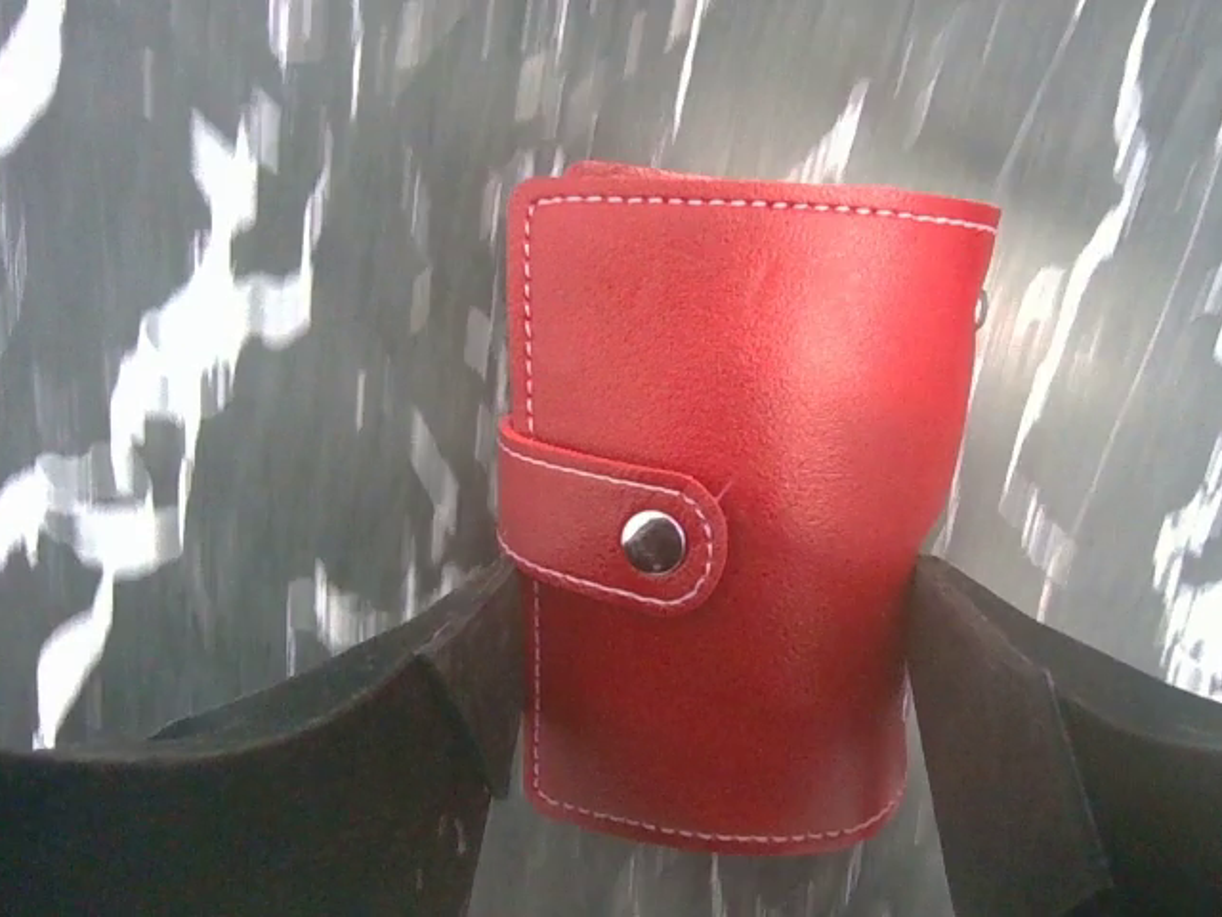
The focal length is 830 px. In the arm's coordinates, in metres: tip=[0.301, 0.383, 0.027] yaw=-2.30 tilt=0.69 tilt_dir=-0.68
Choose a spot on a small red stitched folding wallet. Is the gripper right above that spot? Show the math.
Small red stitched folding wallet: pixel (745, 310)
Spot straight below the gripper: (722, 573)
Gap right in the picture ≈ 0.004 m
Gap up in the picture ≈ 0.047 m
Picture right, in the arm's axes = (cos(yaw), sin(yaw)) = (cos(-2.30), sin(-2.30)) = (-0.666, -0.746)
Picture up, in the arm's axes = (-sin(yaw), cos(yaw)) = (0.746, -0.666)
Move = gap right × picture right + gap up × picture up = 0.004 × (-0.666, -0.746) + 0.047 × (0.746, -0.666) = (0.032, -0.034) m
Goal = tip + move = (0.301, 0.383) + (0.032, -0.034) = (0.333, 0.349) m
Distance to move = √(0.032² + (-0.034)²) = 0.047 m
Lined up (within 0.02 m)? 0.047 ≥ 0.02, so no
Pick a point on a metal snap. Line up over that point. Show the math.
Metal snap: pixel (650, 535)
Spot straight below the gripper: (722, 573)
Gap right in the picture ≈ -0.009 m
Gap up in the picture ≈ 0.015 m
Picture right, in the arm's axes = (cos(yaw), sin(yaw)) = (cos(-2.30), sin(-2.30)) = (-0.666, -0.746)
Picture up, in the arm's axes = (-sin(yaw), cos(yaw)) = (0.746, -0.666)
Move = gap right × picture right + gap up × picture up = -0.009 × (-0.666, -0.746) + 0.015 × (0.746, -0.666) = (0.017, -0.003) m
Goal = tip + move = (0.301, 0.383) + (0.017, -0.003) = (0.318, 0.380) m
Distance to move = √(0.017² + (-0.003)²) = 0.017 m
Lined up before the move (within 0.02 m)? 0.017 < 0.02, so yes
